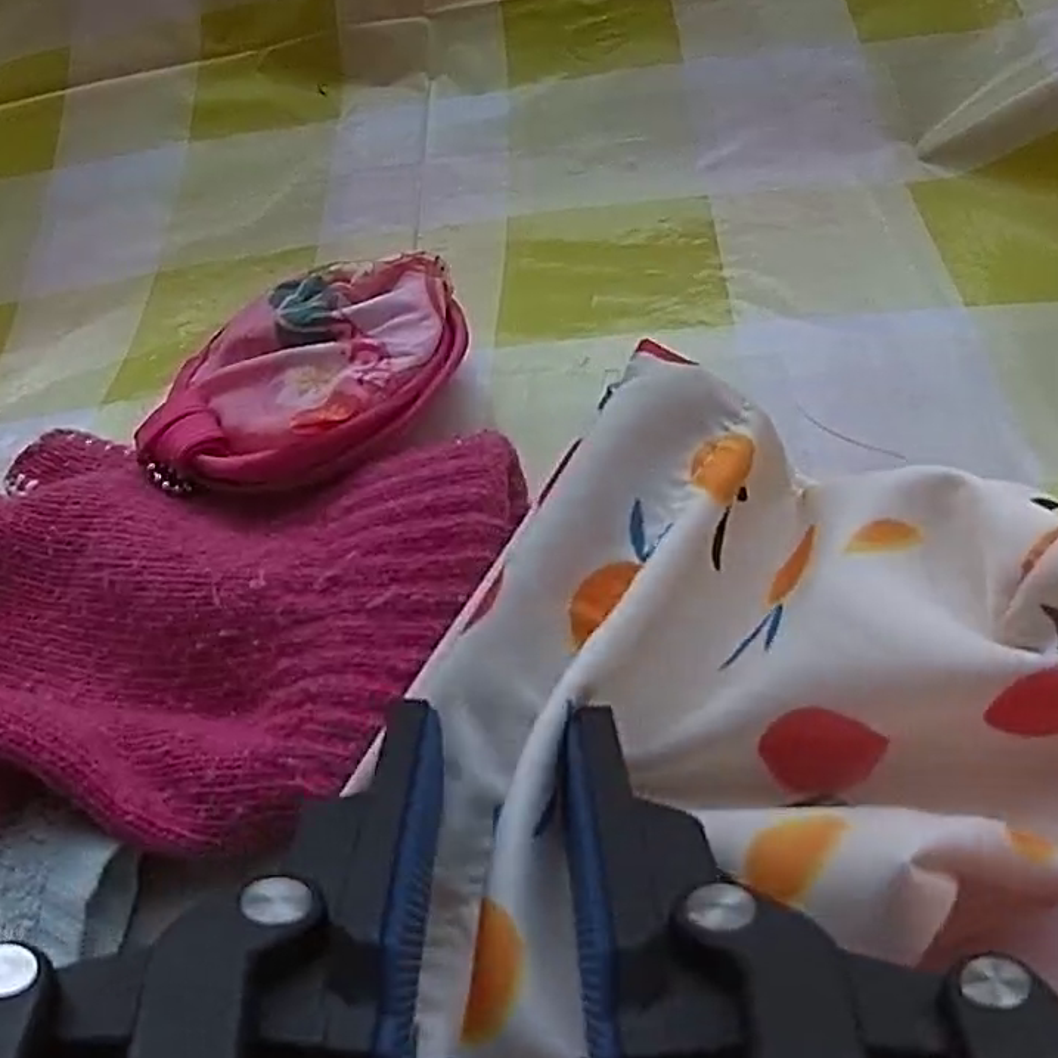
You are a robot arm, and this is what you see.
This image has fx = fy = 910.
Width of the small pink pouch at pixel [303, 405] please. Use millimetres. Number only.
75
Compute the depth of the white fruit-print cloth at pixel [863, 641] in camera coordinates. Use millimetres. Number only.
108
